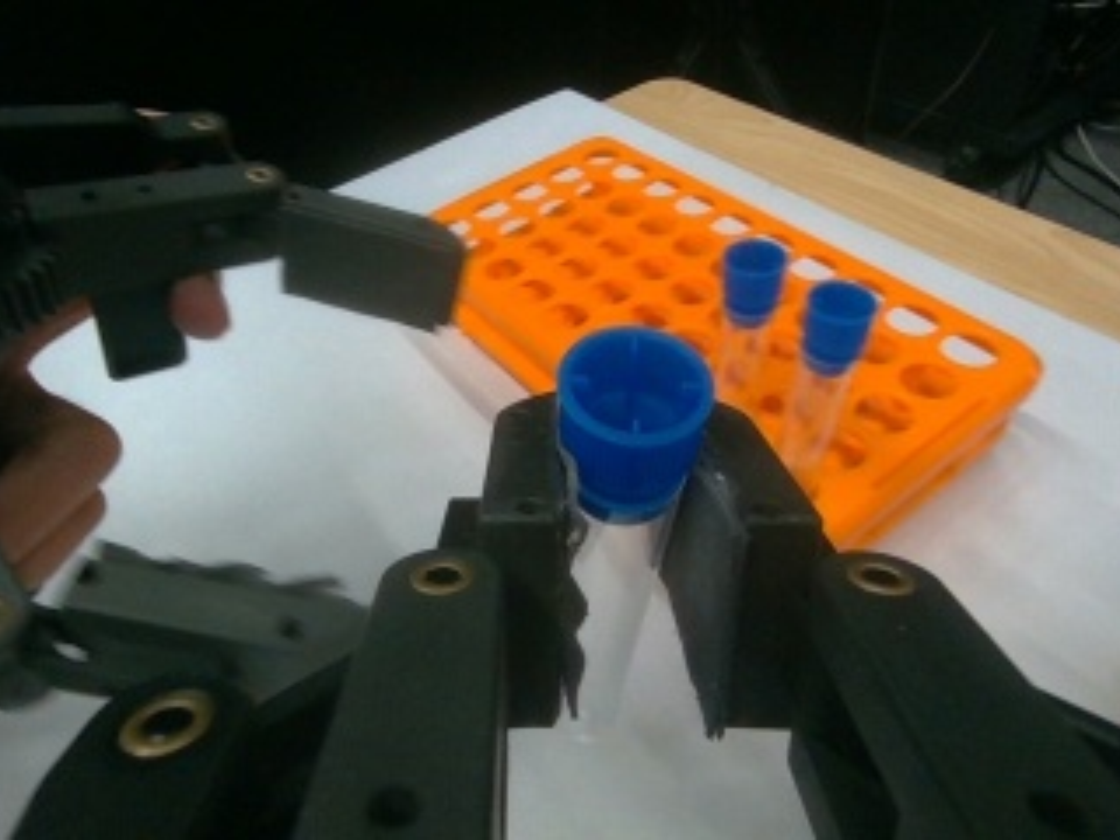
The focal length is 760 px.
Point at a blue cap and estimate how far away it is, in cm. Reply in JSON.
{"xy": [845, 306], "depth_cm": 17.6}
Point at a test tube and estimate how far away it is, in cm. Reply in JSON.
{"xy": [631, 372], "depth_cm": 7.3}
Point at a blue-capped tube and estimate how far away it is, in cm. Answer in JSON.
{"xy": [757, 257], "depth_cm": 19.2}
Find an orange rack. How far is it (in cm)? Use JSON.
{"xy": [596, 236], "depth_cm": 33.5}
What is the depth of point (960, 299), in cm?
34.7
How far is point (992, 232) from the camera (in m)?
0.413
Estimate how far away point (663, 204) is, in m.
0.344
